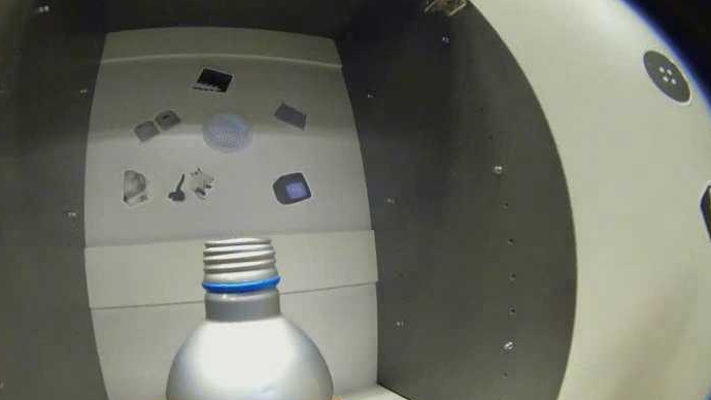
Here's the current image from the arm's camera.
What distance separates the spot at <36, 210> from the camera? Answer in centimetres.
About 17.0 centimetres.
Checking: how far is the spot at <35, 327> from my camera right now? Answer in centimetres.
About 13.3 centimetres.
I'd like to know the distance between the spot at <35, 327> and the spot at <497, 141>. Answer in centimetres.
About 41.5 centimetres.
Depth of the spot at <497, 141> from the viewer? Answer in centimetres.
About 27.8 centimetres.
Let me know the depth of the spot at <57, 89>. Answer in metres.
About 0.209 metres.
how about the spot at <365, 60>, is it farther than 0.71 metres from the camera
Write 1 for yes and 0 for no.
0
